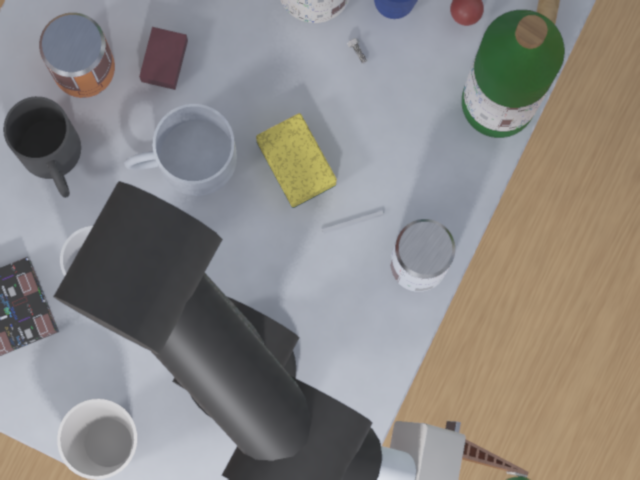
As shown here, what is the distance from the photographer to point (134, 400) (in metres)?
2.023

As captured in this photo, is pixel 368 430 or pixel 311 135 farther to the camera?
pixel 311 135

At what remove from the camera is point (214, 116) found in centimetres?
202.1

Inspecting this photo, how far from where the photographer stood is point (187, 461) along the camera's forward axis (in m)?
2.013

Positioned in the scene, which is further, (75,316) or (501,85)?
(75,316)

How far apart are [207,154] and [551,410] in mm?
947

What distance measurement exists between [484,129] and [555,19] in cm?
15.8

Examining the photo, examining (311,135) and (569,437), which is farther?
(569,437)

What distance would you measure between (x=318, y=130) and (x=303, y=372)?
0.283m

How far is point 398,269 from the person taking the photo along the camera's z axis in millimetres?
1963

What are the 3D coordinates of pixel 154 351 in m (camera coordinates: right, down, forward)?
(-0.131, 0.088, 1.400)

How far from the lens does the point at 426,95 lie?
208.0cm

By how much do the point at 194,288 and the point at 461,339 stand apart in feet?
4.701

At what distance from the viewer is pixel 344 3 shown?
2.066m

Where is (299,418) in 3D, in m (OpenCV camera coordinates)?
(-0.018, 0.153, 1.518)

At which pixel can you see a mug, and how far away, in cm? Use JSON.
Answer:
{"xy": [42, 137], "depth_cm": 206.4}

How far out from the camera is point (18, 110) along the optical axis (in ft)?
6.500

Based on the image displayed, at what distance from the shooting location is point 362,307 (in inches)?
80.37

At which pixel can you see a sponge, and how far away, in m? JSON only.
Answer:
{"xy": [296, 160], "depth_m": 2.033}
